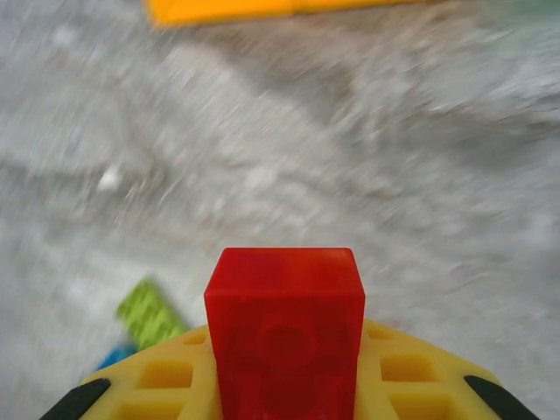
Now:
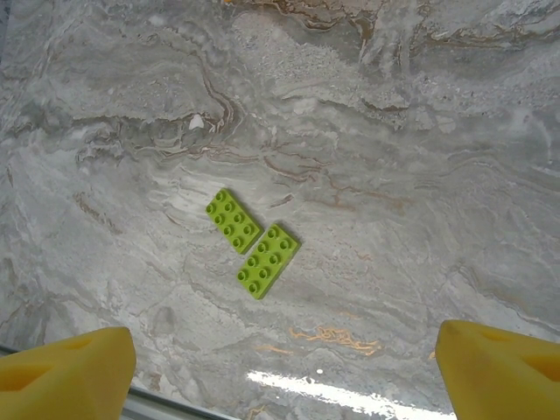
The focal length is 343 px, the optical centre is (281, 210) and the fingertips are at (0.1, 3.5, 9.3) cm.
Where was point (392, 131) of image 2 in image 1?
[378, 225]
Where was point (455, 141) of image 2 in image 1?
[460, 248]
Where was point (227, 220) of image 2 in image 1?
[147, 331]
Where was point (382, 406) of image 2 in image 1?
out of view
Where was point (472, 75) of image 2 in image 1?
[478, 165]
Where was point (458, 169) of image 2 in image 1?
[466, 286]
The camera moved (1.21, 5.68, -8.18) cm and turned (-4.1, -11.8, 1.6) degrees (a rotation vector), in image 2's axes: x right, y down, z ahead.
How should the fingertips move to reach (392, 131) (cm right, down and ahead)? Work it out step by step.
Match in image 1: (378, 225)
Lens distortion: small
Corrected for the turn = (378, 225) rotated by (4.1, 11.8, -1.6) degrees = (460, 197)
Disparity in x = 460 - 392 = 68 px
Pixels from centre = 460 - 281 = 179 px
Depth = (focal length * move right - pixels from centre * move ahead) / disparity = (343 * 1.21 - 179 * (-8.18)) / 68 = (415.03 - (-1464.22)) / 68 = 1879.25 / 68 = 27.6 cm
Right of the camera = (x - centre x) * depth / focal length = (392 - 281) * 27.6 / 343 = 8.9 cm
Down from the camera = (y - centre y) * depth / focal length = (131 - 210) * 27.6 / 343 = -6.4 cm
From the fingertips = (right, down, depth) - fingertips = (8.9, -6.4, 27.6) - (0.1, 3.5, 9.3) = (8.8, -9.9, 18.3) cm
Is that point where the fingertips would close? no
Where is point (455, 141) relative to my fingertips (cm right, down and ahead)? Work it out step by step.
Match in image 1: (460, 248)
Lens distortion: small
Corrected for the turn = (460, 248) rotated by (4.1, 11.8, -1.6) degrees = (562, 220)
Disparity in x = 562 - 455 = 107 px
Pixels from centre = 562 - 281 = 281 px
Depth = (focal length * move right - pixels from centre * move ahead) / disparity = (343 * 1.21 - 281 * (-8.18)) / 107 = (415.03 - (-2298.58)) / 107 = 2713.61 / 107 = 25.4 cm
Right of the camera = (x - centre x) * depth / focal length = (455 - 281) * 25.4 / 343 = 12.9 cm
Down from the camera = (y - centre y) * depth / focal length = (141 - 210) * 25.4 / 343 = -5.1 cm
From the fingertips = (right, down, depth) - fingertips = (12.9, -5.1, 25.4) - (0.1, 3.5, 9.3) = (12.8, -8.6, 16.1) cm
Is that point where the fingertips would close? no
